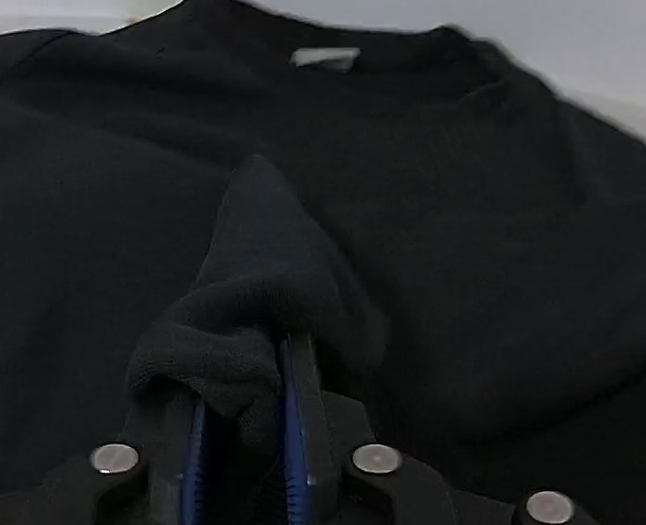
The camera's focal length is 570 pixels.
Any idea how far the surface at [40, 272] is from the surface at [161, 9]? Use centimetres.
I get 27.9 cm.
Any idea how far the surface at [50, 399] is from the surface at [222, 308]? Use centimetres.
I get 7.2 cm.
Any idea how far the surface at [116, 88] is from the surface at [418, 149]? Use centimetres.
I get 15.1 cm.
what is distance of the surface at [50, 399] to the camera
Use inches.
5.5 in from the camera.
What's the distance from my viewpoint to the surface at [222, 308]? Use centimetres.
Estimated at 10.6 cm.
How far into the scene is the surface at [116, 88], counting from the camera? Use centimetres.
Estimated at 26.1 cm.
